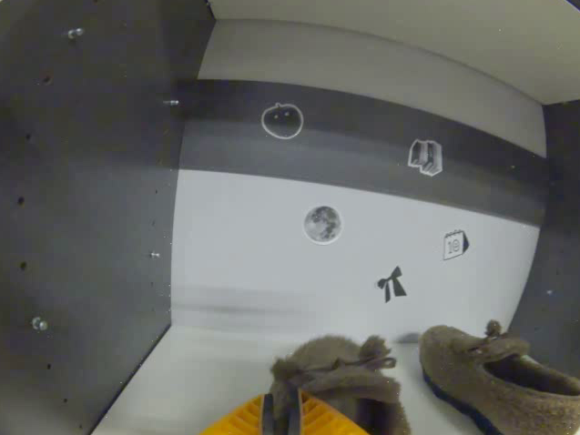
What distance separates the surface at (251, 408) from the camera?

10.8 centimetres

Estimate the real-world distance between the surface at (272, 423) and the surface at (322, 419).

2.1 centimetres

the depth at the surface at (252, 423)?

9.2 centimetres

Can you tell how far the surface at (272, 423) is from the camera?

9.1 centimetres

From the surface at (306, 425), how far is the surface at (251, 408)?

3.1 centimetres

